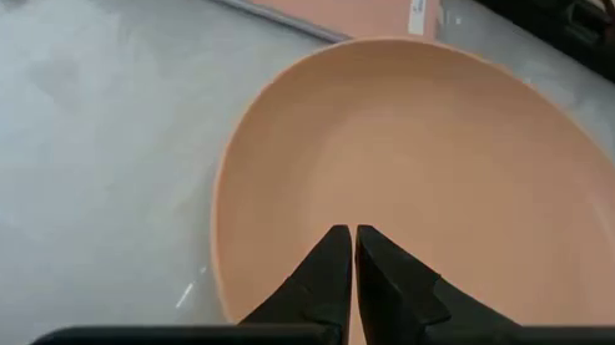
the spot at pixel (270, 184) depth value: 0.228 m
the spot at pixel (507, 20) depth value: 0.365 m
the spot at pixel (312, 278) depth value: 0.073 m
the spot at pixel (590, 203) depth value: 0.268 m
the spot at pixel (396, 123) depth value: 0.272 m
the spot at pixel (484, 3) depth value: 0.362 m
